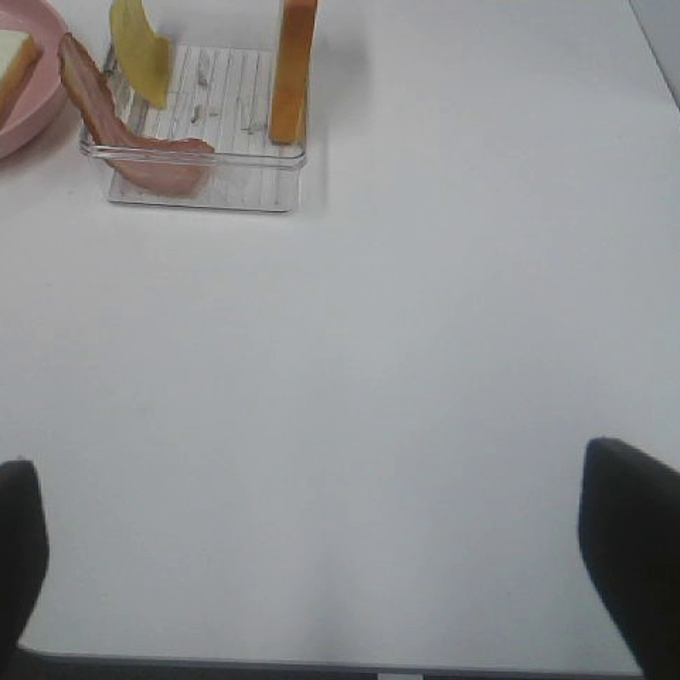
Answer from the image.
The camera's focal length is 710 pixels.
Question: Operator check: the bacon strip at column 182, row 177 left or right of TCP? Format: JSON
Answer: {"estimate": "left"}

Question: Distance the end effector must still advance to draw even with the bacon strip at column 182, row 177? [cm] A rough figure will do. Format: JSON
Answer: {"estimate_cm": 34}

